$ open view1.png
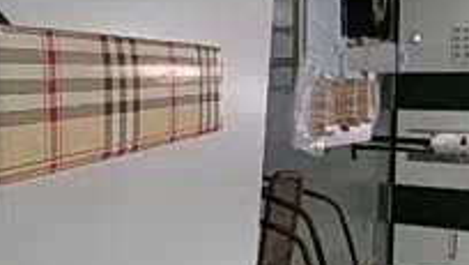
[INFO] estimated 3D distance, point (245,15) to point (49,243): 331 mm
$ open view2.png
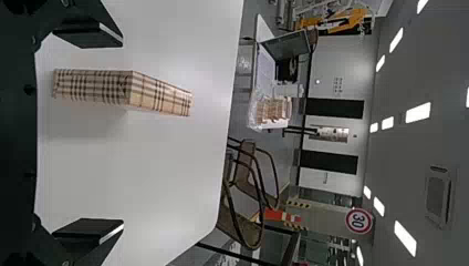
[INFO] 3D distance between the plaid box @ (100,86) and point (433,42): 5790 mm
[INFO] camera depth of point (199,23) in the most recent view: 518 mm
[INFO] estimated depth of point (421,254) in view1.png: 10312 mm
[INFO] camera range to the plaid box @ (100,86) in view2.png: 221 mm
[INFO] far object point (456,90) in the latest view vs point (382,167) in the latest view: point (382,167) in the latest view
